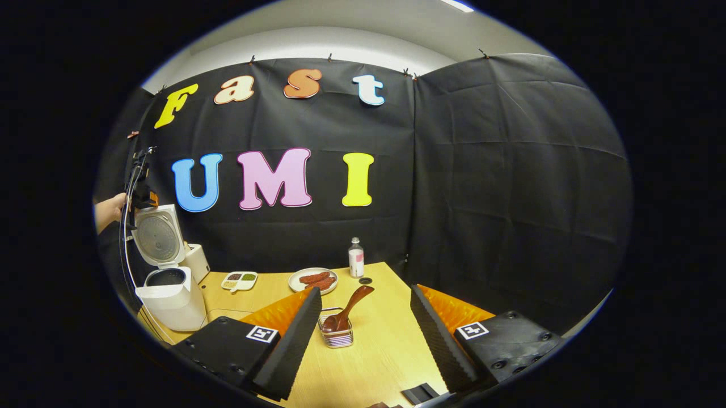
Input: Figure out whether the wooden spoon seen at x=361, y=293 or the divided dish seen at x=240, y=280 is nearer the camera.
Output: wooden spoon
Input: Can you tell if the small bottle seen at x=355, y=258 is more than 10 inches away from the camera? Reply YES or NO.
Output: YES
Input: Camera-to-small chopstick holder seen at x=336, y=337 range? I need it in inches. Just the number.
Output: 12.0
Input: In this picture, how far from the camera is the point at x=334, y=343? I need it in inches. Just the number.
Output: 11.9
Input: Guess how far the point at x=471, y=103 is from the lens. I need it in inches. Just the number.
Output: 27.5
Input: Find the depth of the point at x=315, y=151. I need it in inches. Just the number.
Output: 31.8
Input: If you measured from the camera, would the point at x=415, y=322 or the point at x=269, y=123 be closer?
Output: point at x=415, y=322
